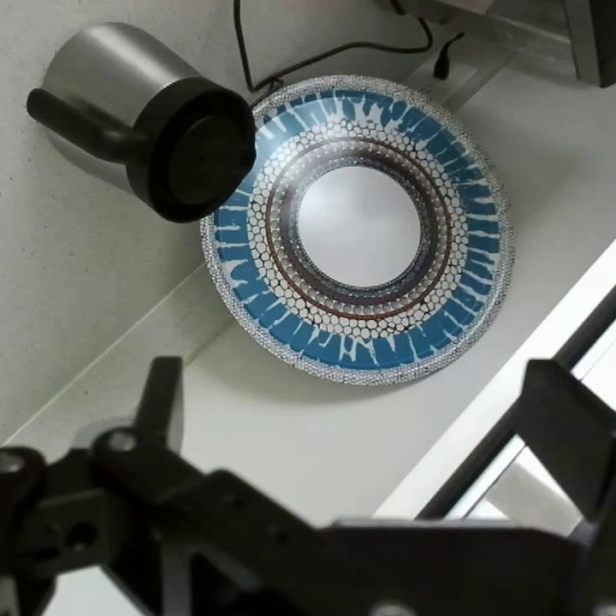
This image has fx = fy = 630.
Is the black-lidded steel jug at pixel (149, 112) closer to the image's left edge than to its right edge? yes
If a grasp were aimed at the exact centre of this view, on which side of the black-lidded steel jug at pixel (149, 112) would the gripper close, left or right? right
